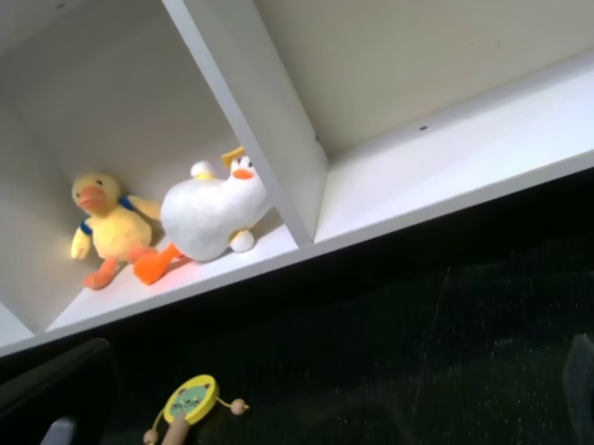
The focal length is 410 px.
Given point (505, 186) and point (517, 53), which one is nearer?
point (505, 186)

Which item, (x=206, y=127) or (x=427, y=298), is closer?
(x=427, y=298)

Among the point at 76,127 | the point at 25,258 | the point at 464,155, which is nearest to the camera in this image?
the point at 464,155

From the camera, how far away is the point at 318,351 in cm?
34.5

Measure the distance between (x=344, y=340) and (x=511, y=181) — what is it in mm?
181

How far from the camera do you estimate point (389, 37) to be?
420 mm

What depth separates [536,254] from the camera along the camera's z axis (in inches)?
12.77

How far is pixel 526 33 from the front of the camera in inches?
15.80

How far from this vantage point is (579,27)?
1.284ft

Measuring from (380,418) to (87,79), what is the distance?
44.9cm

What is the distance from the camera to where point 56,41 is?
43.9 centimetres

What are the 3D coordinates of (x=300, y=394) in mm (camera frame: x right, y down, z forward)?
(3, 135, 315)

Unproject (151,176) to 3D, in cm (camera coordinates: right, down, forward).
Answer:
(-17.8, -5.7, 50.3)

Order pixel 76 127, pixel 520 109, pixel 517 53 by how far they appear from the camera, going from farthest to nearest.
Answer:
pixel 76 127 → pixel 517 53 → pixel 520 109

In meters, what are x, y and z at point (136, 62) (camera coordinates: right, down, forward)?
(-0.171, -0.171, 0.439)

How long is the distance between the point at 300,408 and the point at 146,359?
0.237 meters

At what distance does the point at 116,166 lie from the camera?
503mm

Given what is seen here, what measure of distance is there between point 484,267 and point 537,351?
0.096 meters

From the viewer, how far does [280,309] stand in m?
0.425

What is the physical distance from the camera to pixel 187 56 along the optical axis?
430mm

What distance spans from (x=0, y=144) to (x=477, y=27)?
523 mm

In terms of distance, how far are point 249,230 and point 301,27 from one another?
0.721ft
